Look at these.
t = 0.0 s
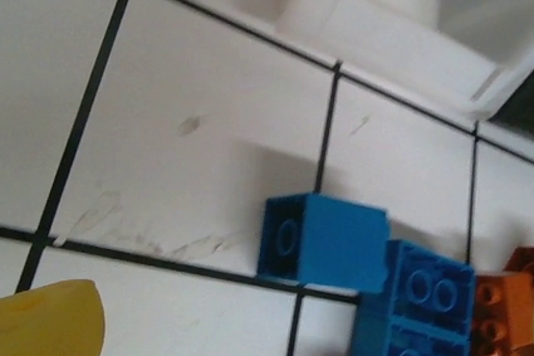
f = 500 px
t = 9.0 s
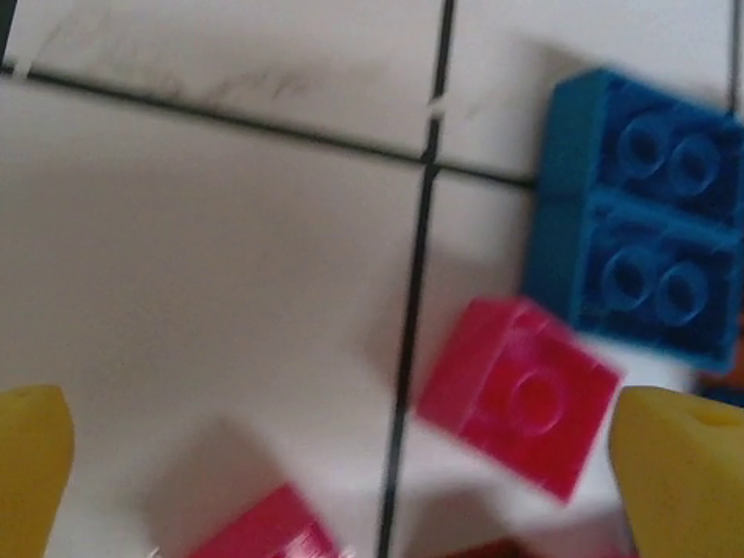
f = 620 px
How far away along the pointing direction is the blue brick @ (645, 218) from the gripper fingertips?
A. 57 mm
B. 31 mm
A.
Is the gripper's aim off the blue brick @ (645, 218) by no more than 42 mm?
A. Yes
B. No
B.
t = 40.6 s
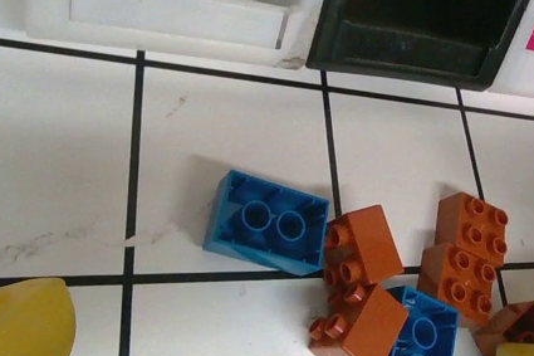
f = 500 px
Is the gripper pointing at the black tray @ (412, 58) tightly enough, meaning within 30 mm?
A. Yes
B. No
B.
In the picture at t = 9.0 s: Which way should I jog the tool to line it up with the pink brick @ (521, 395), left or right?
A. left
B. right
B.
